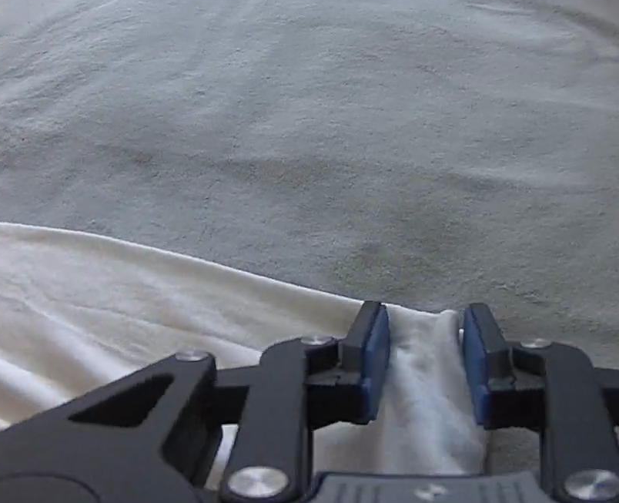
The distance from the camera to the spot at pixel (532, 273) is 17.3cm.
The camera is separated from the spot at pixel (291, 360) by 9.8cm.
From the viewpoint of this photo, the spot at pixel (238, 351) is 16.3cm away.
Measured point to point, the spot at pixel (291, 360) and the spot at pixel (439, 418) are 4.5cm apart.
The spot at pixel (535, 357) appears at a camera distance of 9.0cm.
Measured from the camera, the farther of the spot at pixel (439, 418) and the spot at pixel (480, 102) is the spot at pixel (480, 102).
The depth of the spot at pixel (339, 89) is 25.4cm.
